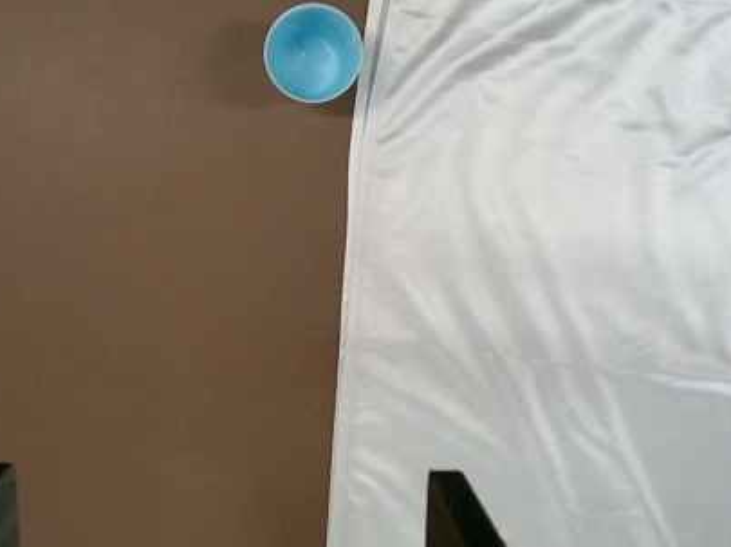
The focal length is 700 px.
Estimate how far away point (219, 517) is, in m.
0.677
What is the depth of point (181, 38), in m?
0.628
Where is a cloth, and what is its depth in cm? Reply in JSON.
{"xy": [623, 304], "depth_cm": 64.3}
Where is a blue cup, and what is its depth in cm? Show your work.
Position in the image: (313, 55)
Edges: (264, 54), (361, 54)
Span in the image = 361 - 264 = 97 px
Real span ≈ 8.1 cm
Distance = focal length · real span / span in the image = 700 · 8.1 / 97 = 58.5 cm
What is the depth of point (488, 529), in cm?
12.3
